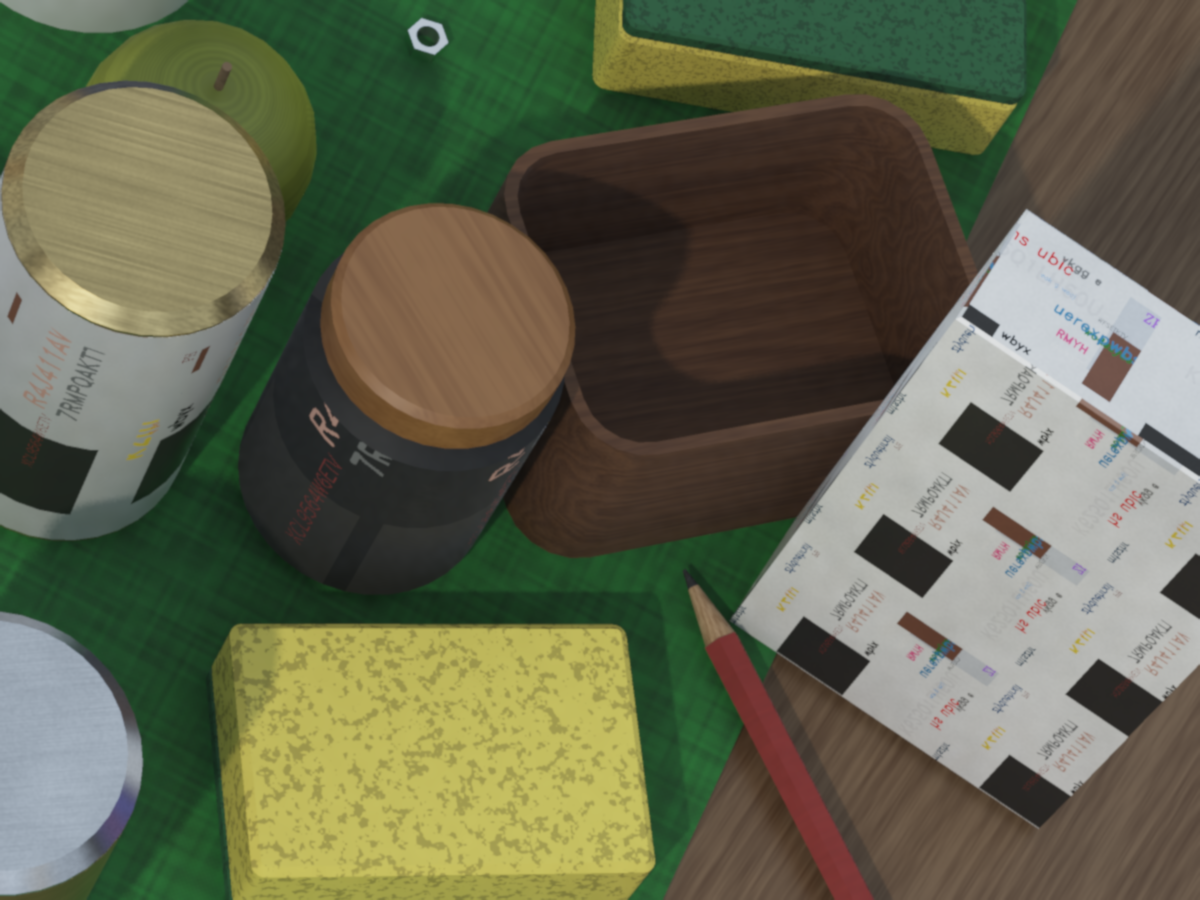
[request] I want to know how far the nut @ (427, 31) is from the camera. A rough figure will do.
[reply] The nut @ (427, 31) sits about 4 ft away.
[request] Camera-to-bin @ (726, 311) range? A rough figure will do.
[reply] Somewhere near 4 ft.
[request] How far is the jar @ (407, 399) from me, looking through this camera? A rough figure will do.
[reply] Close to 4 ft.
